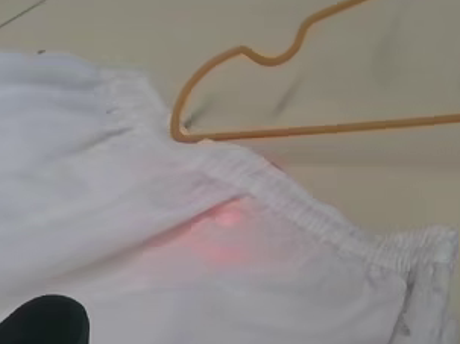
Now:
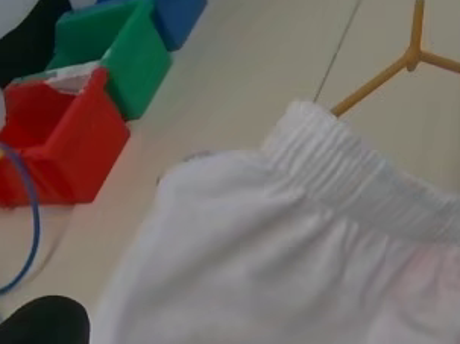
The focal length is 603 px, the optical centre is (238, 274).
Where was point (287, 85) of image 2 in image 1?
out of view
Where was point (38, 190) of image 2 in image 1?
out of view
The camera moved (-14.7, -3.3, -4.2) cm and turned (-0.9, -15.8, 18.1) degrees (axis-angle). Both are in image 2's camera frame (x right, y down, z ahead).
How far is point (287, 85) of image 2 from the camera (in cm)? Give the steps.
Match in image 1: out of view, so can't triangulate
Depth ≈ 56.7 cm
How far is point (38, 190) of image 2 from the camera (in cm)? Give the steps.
Match in image 1: out of view, so can't triangulate
Depth ≈ 58.1 cm
